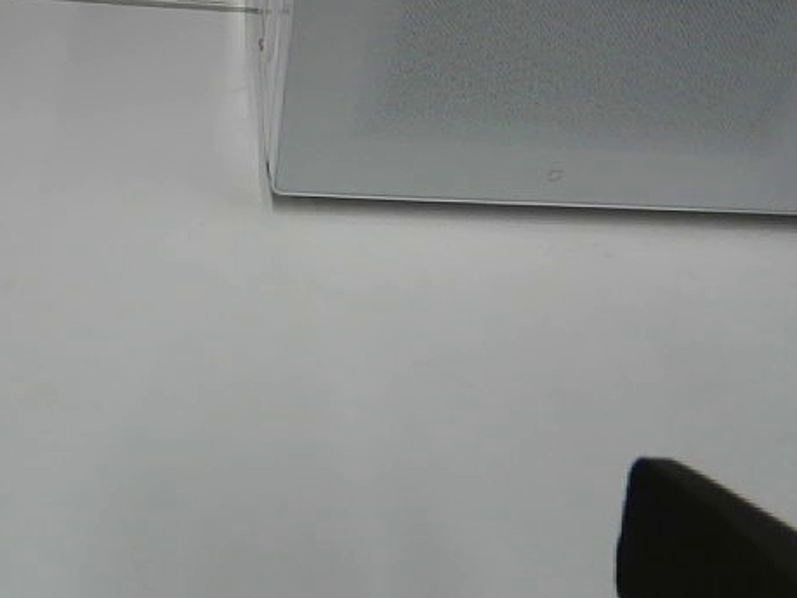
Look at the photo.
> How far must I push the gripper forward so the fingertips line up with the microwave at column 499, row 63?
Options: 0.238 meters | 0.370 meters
0.370 meters
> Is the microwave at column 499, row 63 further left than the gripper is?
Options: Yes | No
No
